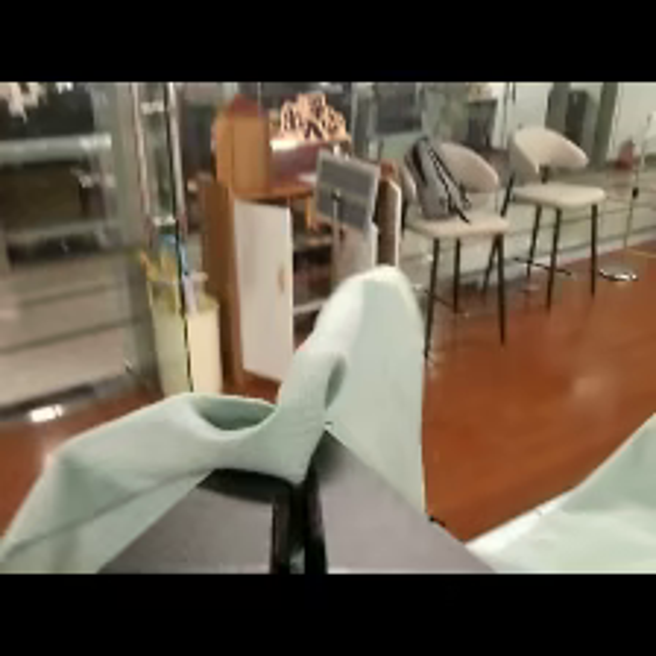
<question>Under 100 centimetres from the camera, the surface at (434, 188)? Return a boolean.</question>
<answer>False</answer>
